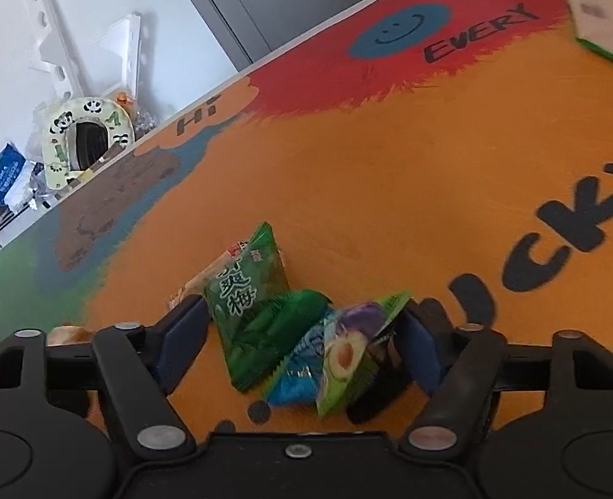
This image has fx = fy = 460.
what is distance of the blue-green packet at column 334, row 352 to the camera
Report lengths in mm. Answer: 146 mm.
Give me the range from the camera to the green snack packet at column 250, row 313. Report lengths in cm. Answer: 17.7 cm.
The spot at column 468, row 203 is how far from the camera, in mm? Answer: 197 mm.
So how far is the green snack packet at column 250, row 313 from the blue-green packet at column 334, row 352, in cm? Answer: 4.4 cm.
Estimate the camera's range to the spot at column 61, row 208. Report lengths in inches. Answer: 19.5 in.
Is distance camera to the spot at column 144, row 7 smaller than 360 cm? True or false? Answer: True.
